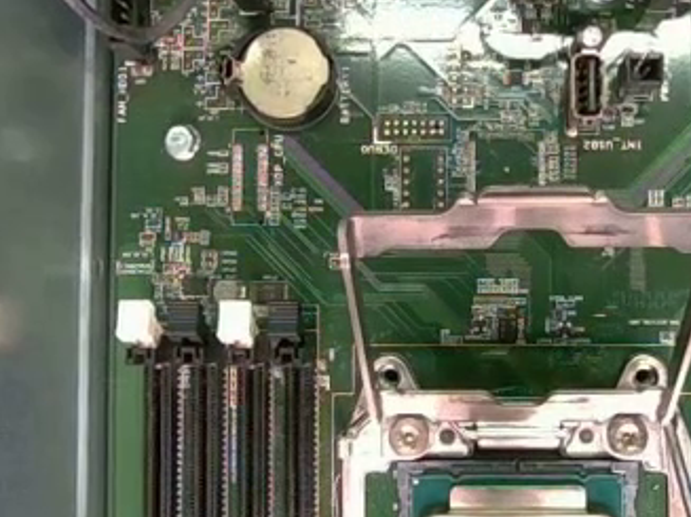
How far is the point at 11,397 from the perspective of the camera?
162mm

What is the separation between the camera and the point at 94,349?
18.9cm

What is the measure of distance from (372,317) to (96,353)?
6.0cm

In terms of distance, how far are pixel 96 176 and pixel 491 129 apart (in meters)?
0.087

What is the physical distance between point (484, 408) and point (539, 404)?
12 mm

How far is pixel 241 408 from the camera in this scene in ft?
0.606

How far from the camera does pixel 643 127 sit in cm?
17.8

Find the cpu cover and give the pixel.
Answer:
(529, 216)

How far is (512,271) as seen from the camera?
0.181 m

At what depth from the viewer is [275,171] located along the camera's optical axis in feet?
0.626

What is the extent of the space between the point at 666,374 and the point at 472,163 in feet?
0.205

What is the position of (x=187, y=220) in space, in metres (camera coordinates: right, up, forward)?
(-0.035, 0.008, 0.193)

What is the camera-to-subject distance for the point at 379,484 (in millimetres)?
181

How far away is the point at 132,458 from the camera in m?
0.189

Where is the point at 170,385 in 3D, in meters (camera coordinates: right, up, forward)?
(-0.037, -0.027, 0.186)
